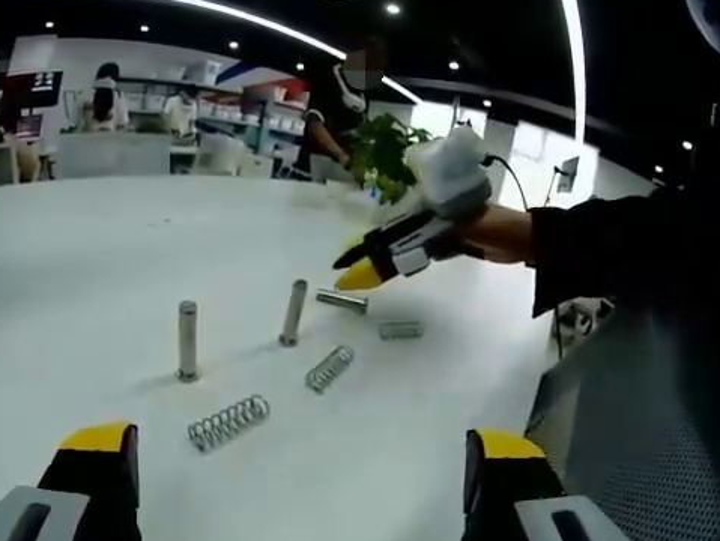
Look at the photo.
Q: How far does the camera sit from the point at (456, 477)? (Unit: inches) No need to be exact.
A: Depth: 7in.
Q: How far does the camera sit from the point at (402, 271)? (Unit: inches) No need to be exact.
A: Depth: 12in.
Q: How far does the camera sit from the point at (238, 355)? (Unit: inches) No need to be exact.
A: Depth: 9in.
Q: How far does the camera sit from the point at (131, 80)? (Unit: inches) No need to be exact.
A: Depth: 110in.
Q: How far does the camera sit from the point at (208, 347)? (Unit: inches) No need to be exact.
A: Depth: 9in.
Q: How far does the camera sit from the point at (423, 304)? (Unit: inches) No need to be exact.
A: Depth: 17in.
